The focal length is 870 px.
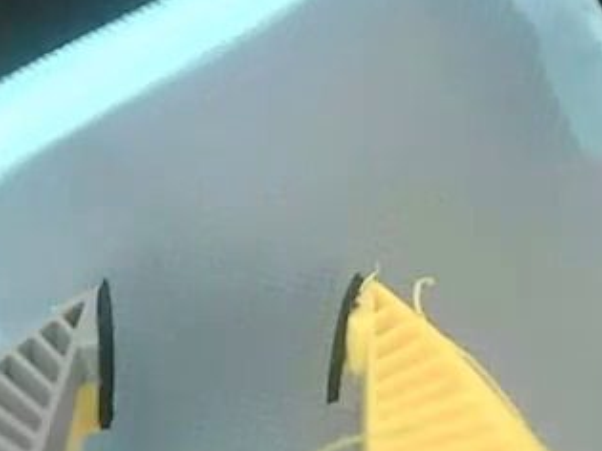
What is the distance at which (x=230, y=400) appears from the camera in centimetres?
15.1

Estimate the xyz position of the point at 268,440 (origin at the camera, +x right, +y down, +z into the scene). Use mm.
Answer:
(-6, 37, 153)

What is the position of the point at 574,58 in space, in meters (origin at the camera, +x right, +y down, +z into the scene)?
(0.048, -0.030, 0.160)

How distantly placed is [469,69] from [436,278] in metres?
0.037

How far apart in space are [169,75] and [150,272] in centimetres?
3.4

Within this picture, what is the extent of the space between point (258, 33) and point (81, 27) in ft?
0.102

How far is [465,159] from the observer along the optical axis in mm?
157

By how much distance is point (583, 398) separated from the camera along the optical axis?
0.164m

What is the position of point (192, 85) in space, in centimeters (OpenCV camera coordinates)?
(-1.8, -2.4, 14.6)

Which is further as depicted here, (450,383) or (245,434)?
(245,434)

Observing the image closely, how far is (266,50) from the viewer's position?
0.148 m

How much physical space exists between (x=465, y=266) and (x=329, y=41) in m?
0.046

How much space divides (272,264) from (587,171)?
0.059 m

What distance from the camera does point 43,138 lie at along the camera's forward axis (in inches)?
5.60

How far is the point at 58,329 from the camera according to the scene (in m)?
0.117

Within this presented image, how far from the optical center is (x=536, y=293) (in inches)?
6.35

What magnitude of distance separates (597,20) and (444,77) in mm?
31

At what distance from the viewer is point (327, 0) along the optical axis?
0.492ft

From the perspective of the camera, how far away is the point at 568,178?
16.1cm
